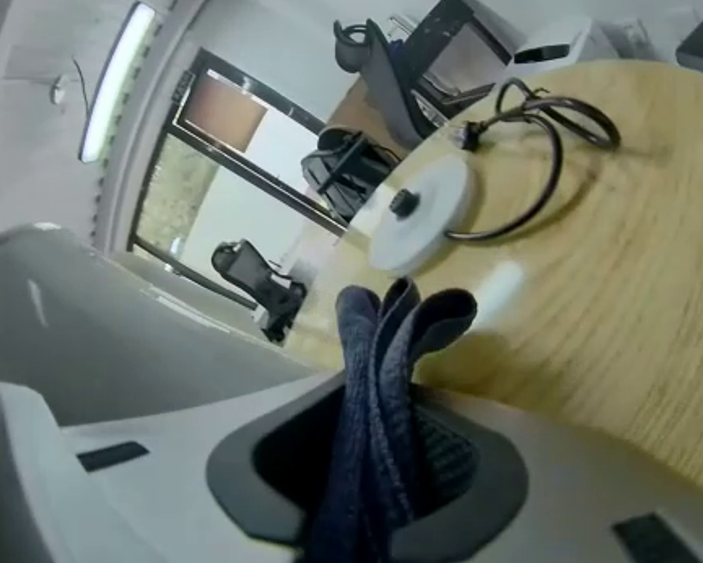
(1) Compare the depth of the point at (580, 410) and the point at (176, 261); which is closer to the camera?
Solution: the point at (580, 410)
(2) When you look at this photo, can you tell me which of the two, the point at (269, 135) or the point at (581, 171), is positioned farther away from the camera that took it?
Solution: the point at (269, 135)
(3) Work out how far the point at (305, 187) is from the camera's viewpoint. A rough figure will do. Don't use digits.
Solution: ninety-eight inches
(4) Need the farther of the point at (552, 405) and the point at (536, 124) from the camera.
Solution: the point at (536, 124)
(5) How far is the point at (176, 261) away from the point at (580, 410)? A rough figure will do. Don't use digits.
Solution: one hundred forty-four inches
